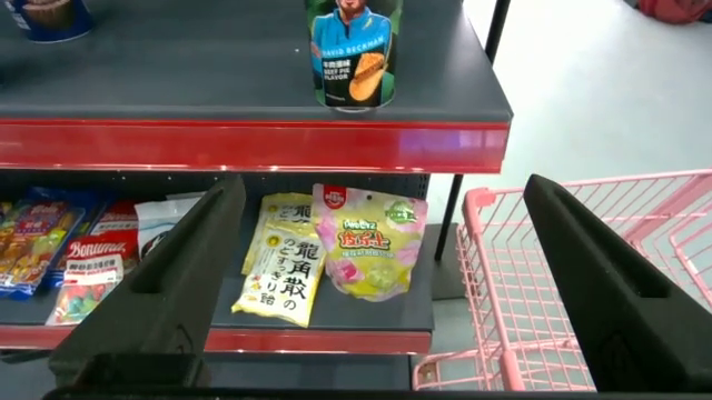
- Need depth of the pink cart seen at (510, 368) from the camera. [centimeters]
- About 34.7 cm
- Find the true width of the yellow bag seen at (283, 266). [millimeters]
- About 118 mm
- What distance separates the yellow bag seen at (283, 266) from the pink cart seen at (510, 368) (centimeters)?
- About 40.5 cm
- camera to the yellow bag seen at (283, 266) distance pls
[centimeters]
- About 64.2 cm
